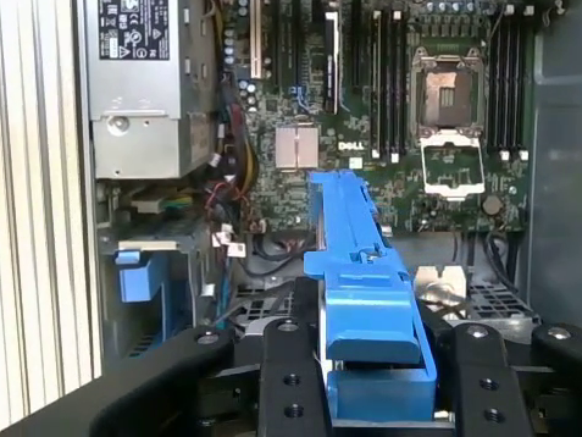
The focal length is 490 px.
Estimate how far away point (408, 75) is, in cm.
50.1
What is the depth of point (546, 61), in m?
0.493
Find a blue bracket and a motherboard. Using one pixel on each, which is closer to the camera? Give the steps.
Blue bracket: at (375, 321), depth ≈ 11.0 cm
Motherboard: at (380, 65), depth ≈ 49.8 cm
Comparison: 11.0 < 49.8
Closer to the camera: blue bracket
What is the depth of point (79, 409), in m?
0.083
